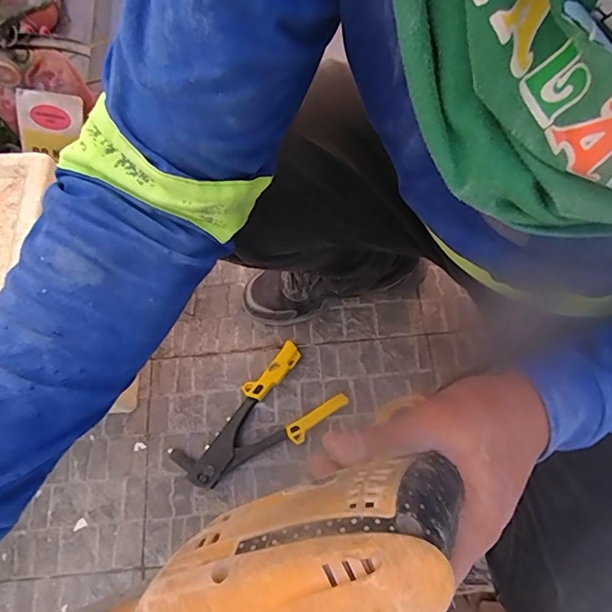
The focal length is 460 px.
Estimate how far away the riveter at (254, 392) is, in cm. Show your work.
Edges: (177, 465), (300, 351)
True span ≈ 24.8 cm
Apparent span = √((300 − 177)² + (465 − 351)²) = 168 px
Depth = focal length × true span / apparent span = 460 × 24.8 / 168 = 67.9 cm
